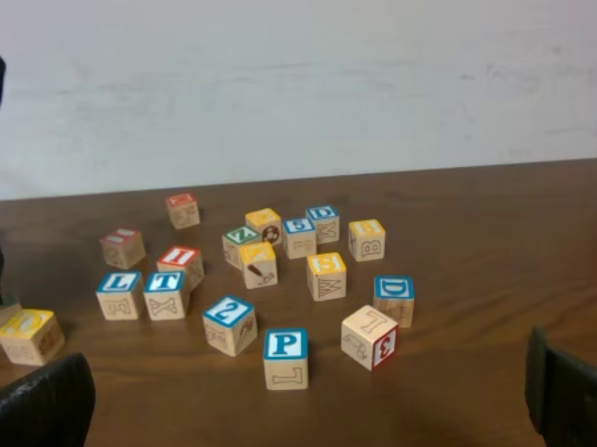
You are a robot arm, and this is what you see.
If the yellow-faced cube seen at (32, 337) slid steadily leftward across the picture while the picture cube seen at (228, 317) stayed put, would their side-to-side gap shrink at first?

No.

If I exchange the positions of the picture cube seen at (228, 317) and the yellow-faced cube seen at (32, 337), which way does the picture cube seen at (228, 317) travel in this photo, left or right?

Left.

